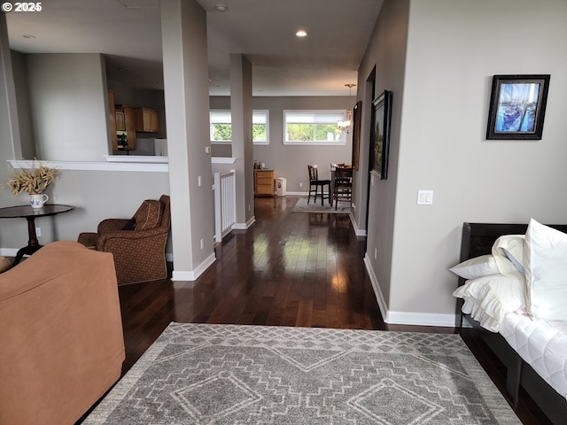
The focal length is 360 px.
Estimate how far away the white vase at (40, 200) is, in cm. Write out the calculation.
Edges: (29, 199), (48, 199)
True size ≈ 20.4 cm
Size in the image = 48 - 29 = 19 px
Depth = focal length * true size / size in the image = 360 * 20.4 / 19 = 386.5 cm
